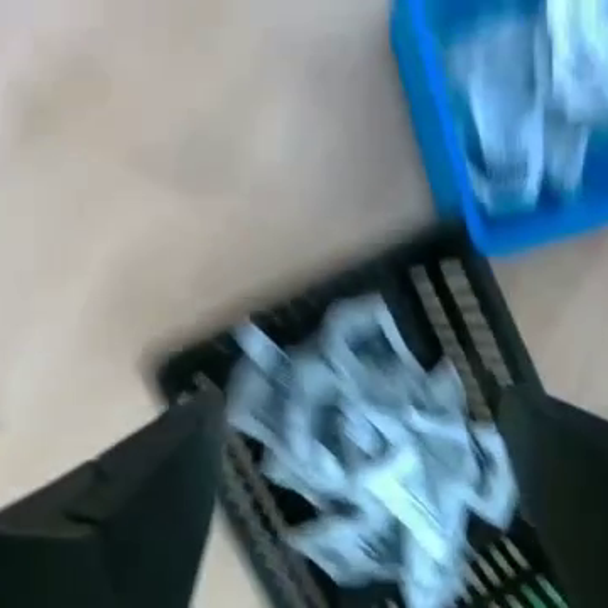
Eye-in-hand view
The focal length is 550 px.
**Question:** Range to the black bin located at <465, 321>?
**Answer:** 19.4 centimeters

**Question:** Determine the left-right offset of the black bin located at <465, 321> from the fingertips.
**Answer:** Right by 4.5 centimeters

